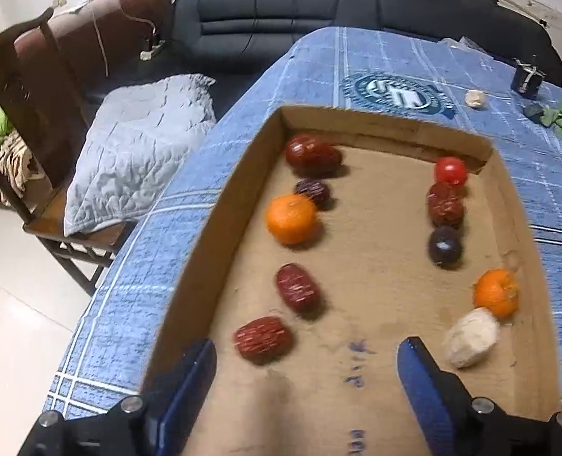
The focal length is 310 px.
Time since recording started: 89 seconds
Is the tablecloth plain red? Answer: No, the tablecloth is blue with pale lines.
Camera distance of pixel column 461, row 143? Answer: about 23.6cm
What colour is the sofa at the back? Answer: The sofa at the back is black.
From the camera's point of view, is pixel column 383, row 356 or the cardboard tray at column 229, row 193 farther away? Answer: the cardboard tray at column 229, row 193
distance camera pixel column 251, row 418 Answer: about 13.3cm
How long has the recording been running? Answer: 89 seconds
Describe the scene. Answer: A shallow box holding small fruits and other items sits on a cloth-covered table, with two gripper fingers reaching in from the bottom of the view. A wooden chair with a cushion stands to the left, and a sofa is behind the table.
